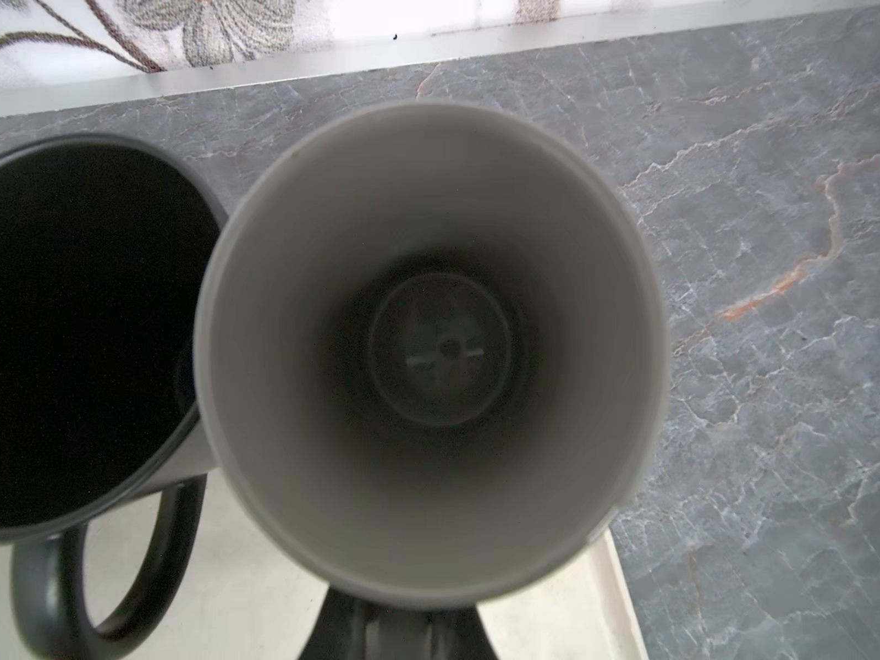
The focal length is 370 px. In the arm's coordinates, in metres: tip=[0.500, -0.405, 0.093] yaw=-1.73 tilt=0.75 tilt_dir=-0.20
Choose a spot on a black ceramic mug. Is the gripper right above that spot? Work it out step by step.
Black ceramic mug: pixel (31, 411)
Where the gripper would land: (392, 495)
Gap right in the picture ≈ -0.106 m
Gap up in the picture ≈ 0.030 m
Picture right, in the arm's axes = (cos(yaw), sin(yaw)) = (cos(-1.73), sin(-1.73)) = (-0.159, -0.987)
Picture up, in the arm's axes = (-sin(yaw), cos(yaw)) = (0.987, -0.159)
Move = gap right * picture right + gap up * picture up = -0.106 * (-0.159, -0.987) + 0.030 * (0.987, -0.159) = (0.046, 0.100) m
New position = tip + move = (0.500, -0.405) + (0.046, 0.100) = (0.546, -0.305) m
Distance to move = sqrt(0.046^2 + 0.100^2) = 0.110 m
Lined up (within 0.02 m)? 0.110 >= 0.02, so no
